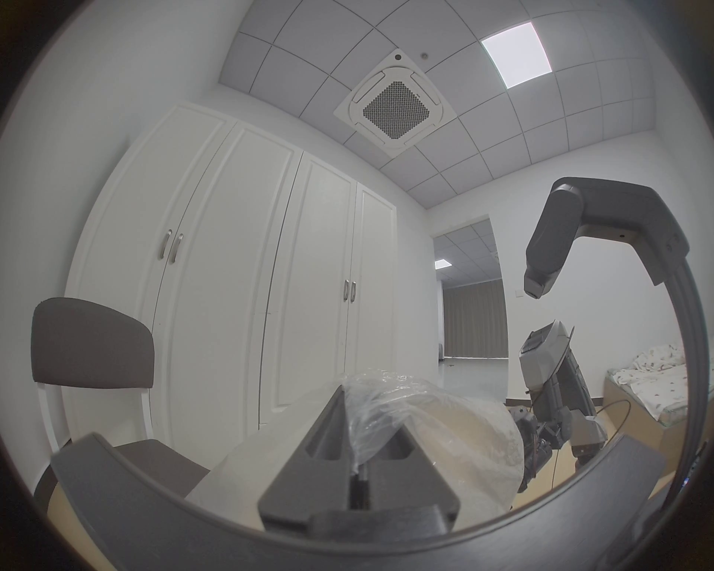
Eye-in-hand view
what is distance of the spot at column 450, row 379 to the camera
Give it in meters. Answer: Somewhere near 3.427 meters.
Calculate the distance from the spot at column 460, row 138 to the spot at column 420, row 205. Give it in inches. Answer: Roughly 53.5 inches in a straight line.
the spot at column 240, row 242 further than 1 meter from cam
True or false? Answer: false
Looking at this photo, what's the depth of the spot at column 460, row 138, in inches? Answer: Somewhere near 65.6 inches.
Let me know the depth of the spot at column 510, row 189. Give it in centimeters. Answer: 194.6 centimeters or so.
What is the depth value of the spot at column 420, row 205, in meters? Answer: It's about 2.990 meters away.
